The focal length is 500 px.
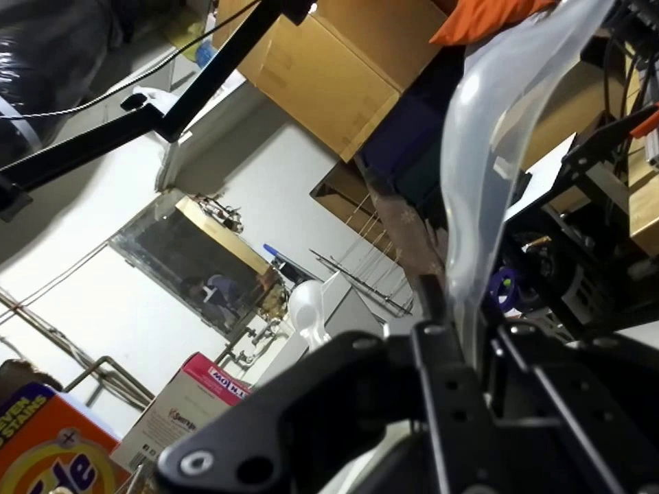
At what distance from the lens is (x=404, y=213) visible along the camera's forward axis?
2.373 meters

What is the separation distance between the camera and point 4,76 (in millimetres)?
1734

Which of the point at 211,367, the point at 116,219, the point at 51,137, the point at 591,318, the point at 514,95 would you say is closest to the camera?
the point at 514,95

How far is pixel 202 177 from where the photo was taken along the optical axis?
8.072 feet

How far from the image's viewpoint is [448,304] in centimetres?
14.5

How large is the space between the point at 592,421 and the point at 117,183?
2.434 meters

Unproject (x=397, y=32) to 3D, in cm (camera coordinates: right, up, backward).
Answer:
(25.5, 80.4, -188.0)

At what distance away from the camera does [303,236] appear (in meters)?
2.521

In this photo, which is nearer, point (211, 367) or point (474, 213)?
point (474, 213)

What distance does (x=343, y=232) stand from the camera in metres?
2.605

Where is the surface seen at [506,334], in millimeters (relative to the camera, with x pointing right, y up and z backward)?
(45, -22, -124)

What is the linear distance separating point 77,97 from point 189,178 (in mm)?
565

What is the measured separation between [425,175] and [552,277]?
779 millimetres

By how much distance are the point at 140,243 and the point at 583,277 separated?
177.3cm

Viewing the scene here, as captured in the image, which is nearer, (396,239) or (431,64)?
(431,64)

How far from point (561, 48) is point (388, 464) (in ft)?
0.394

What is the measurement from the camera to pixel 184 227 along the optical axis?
233.7cm

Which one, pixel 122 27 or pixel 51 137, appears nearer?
pixel 51 137

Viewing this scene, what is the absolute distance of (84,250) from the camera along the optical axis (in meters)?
2.128

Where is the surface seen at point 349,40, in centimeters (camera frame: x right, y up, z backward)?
(7.3, 72.8, -177.5)

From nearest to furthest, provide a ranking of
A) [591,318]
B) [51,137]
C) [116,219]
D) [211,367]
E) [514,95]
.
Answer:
[514,95] → [211,367] → [591,318] → [51,137] → [116,219]

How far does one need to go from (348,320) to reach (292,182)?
94.2 cm

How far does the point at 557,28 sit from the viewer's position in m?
0.138
